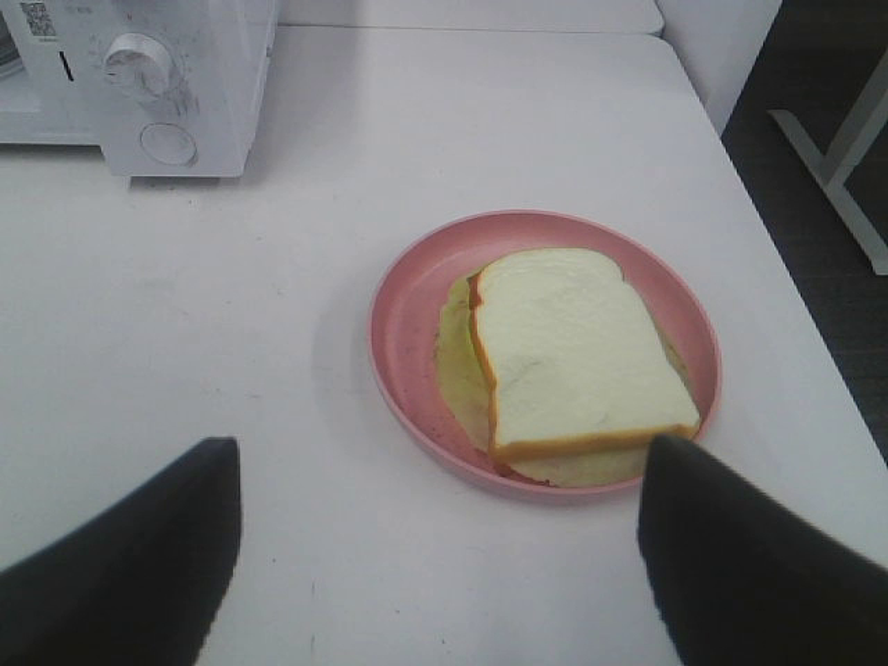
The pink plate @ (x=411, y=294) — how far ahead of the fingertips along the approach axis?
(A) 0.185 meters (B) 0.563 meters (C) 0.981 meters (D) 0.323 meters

(D)

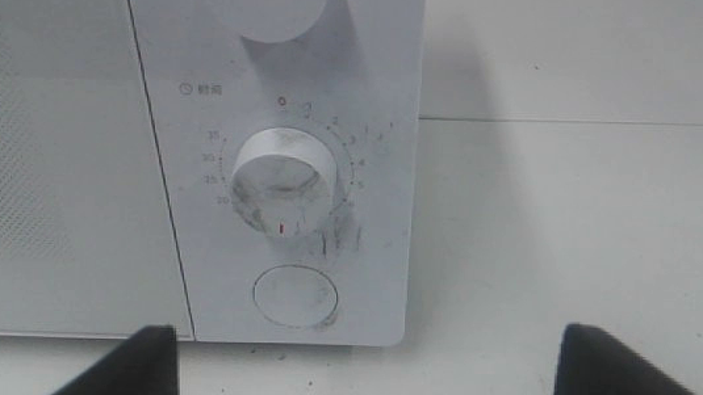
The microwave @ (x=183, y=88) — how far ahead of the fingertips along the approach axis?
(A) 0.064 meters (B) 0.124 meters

(B)

